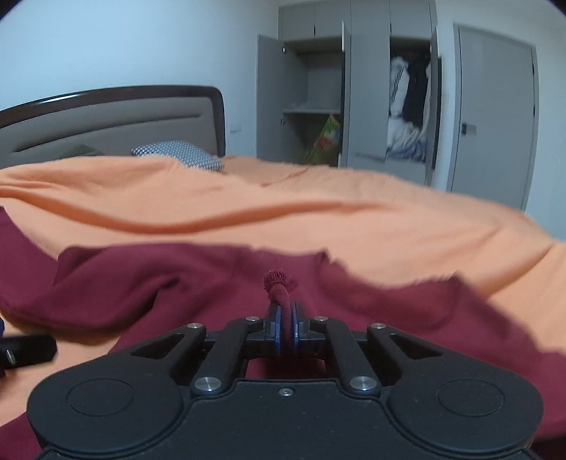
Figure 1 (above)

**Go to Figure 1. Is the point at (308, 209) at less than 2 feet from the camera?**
Yes

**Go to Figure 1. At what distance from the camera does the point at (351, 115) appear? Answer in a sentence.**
Along the camera's viewing axis, the point at (351, 115) is 7.4 feet out.

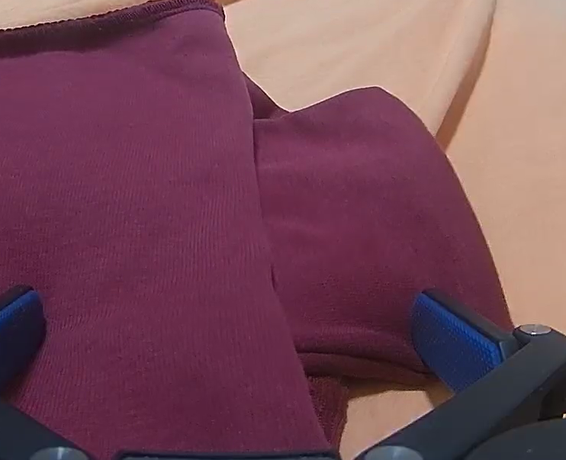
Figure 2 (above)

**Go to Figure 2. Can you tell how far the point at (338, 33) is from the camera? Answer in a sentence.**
The point at (338, 33) lies at roughly 1.3 feet from the camera.

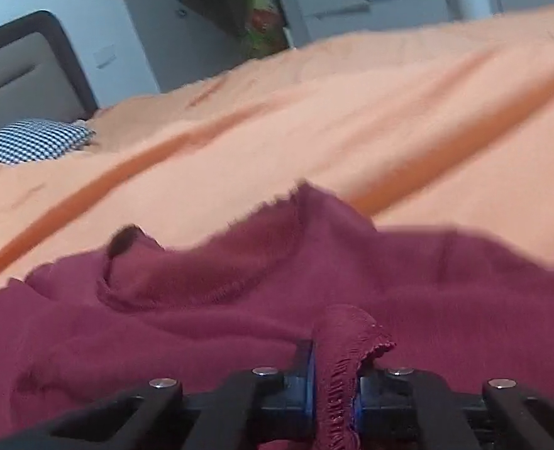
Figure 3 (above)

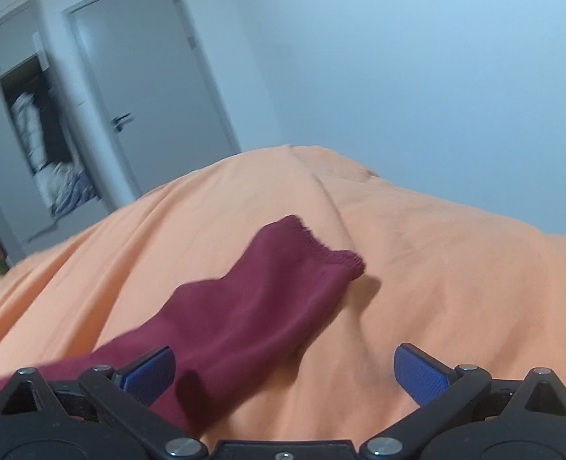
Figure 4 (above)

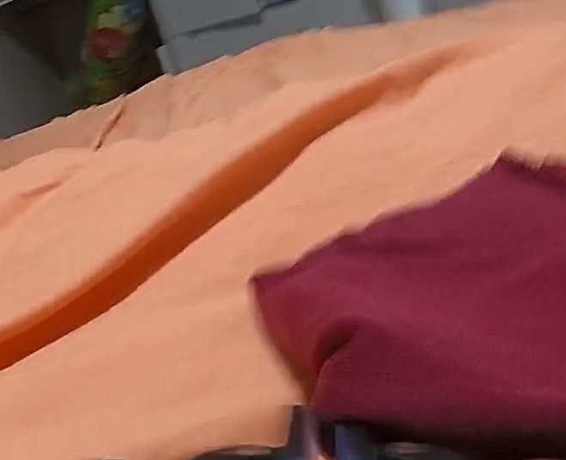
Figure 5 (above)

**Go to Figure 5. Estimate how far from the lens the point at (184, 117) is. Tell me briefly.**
The depth of the point at (184, 117) is 3.8 feet.

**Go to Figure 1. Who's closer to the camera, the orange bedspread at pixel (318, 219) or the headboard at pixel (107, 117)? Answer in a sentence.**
Of the headboard at pixel (107, 117) and the orange bedspread at pixel (318, 219), the one nearer the lens is the orange bedspread.

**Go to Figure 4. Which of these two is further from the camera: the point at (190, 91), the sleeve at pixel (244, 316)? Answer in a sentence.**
Given the point at (190, 91) and the sleeve at pixel (244, 316), the farther one from the lens is the point at (190, 91).

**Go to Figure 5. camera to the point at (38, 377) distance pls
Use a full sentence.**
The camera's distance to the point at (38, 377) comes out to 0.8 feet.

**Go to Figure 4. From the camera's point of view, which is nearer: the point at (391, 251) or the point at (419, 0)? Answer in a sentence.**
Of the point at (391, 251) and the point at (419, 0), the camera is closer to the point at (391, 251).

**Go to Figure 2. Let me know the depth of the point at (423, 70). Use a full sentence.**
The camera's distance to the point at (423, 70) comes out to 1.2 feet.

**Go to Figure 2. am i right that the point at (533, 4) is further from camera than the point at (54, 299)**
Yes

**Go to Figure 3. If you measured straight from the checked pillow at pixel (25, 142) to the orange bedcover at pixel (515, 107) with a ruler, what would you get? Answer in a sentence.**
The actual distance between the checked pillow at pixel (25, 142) and the orange bedcover at pixel (515, 107) is close to 4.8 feet.

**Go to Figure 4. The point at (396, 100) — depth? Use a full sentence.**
The camera's distance to the point at (396, 100) comes out to 4.5 feet.

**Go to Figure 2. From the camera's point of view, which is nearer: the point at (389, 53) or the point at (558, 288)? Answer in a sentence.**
Comparing how far the point at (389, 53) and the point at (558, 288) are from the camera, the nearer is the point at (558, 288).

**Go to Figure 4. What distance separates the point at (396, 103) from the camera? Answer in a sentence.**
The camera sees the point at (396, 103) at a depth of 4.5 feet.

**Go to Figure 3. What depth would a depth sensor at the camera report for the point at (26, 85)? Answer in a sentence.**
Looking through the camera, the point at (26, 85) is about 5.4 feet away.

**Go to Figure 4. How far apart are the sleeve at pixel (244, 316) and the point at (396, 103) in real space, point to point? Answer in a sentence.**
The segment joining the sleeve at pixel (244, 316) and the point at (396, 103) has a length of 4.7 feet.

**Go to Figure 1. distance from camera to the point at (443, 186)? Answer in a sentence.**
Measured from the camera, the point at (443, 186) is 6.9 feet away.

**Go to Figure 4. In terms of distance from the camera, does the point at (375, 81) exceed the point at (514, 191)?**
Yes

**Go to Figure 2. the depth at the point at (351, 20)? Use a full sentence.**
The camera's distance to the point at (351, 20) comes out to 1.4 feet.

